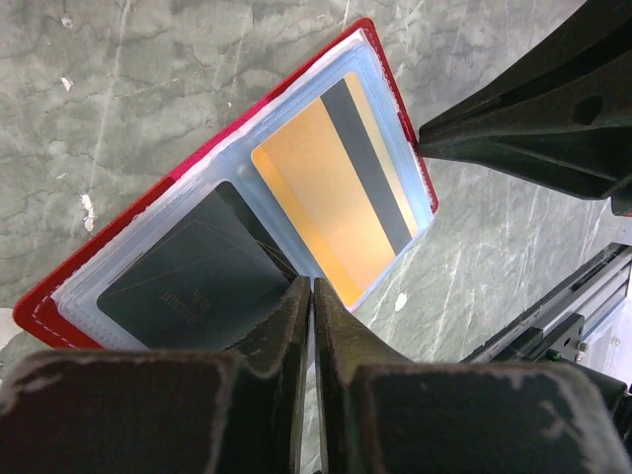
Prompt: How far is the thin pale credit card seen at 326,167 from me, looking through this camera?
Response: Somewhere near 0.148 meters.

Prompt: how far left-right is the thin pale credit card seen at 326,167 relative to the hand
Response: 0.003 meters to the right, approximately.

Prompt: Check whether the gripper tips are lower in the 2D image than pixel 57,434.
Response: No.

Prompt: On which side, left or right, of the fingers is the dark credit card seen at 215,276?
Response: The dark credit card seen at 215,276? left.

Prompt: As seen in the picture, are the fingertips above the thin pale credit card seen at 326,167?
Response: No.

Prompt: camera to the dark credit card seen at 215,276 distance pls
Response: About 0.129 meters from the camera.

